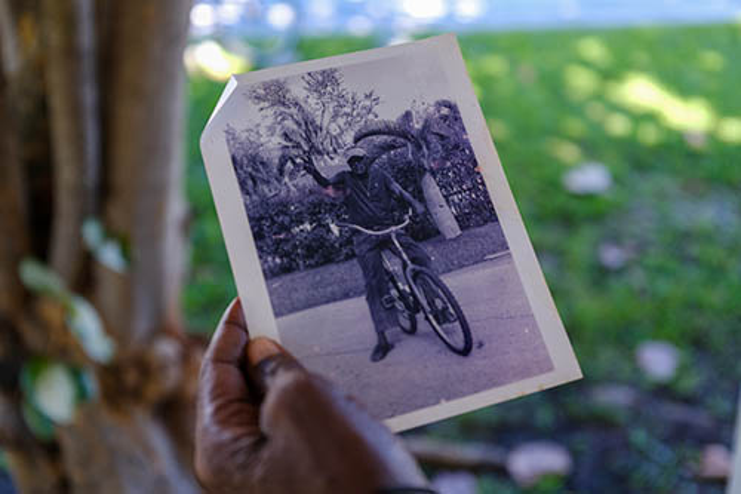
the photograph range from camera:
391mm
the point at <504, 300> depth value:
396mm
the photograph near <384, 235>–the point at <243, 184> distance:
51mm
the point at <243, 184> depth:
387mm
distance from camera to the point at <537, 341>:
395mm
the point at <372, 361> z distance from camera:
387mm
